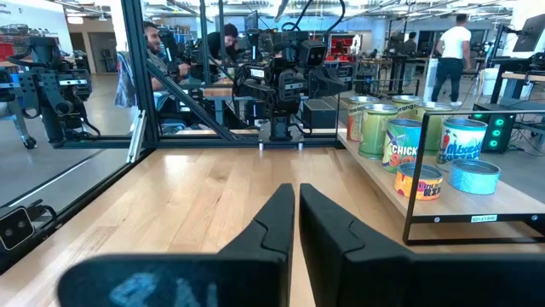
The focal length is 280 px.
When the spot at (510,118) and the spot at (335,156) are compared by camera distance, the farther is the spot at (510,118).
The actual distance between the spot at (528,128) and the spot at (471,19) is close to 1.96 m.
The camera is separated from the spot at (528,128) by 3.16 m.
Measured from the camera, the spot at (425,133) is 0.32 m away.
The Euclidean distance from the spot at (510,118) to the spot at (193,139) measures 3.71 m.
